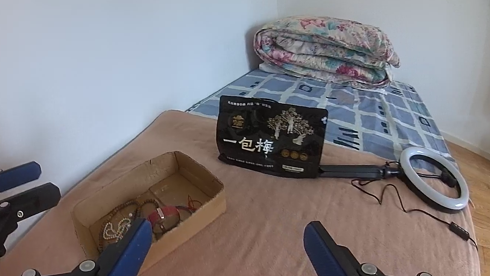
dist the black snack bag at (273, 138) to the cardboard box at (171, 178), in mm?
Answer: 240
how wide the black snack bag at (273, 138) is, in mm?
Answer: 158
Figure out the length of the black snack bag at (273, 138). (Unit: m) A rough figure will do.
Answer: 0.23
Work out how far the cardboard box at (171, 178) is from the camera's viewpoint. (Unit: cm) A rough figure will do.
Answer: 49
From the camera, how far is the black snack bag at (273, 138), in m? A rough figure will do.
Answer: 0.48
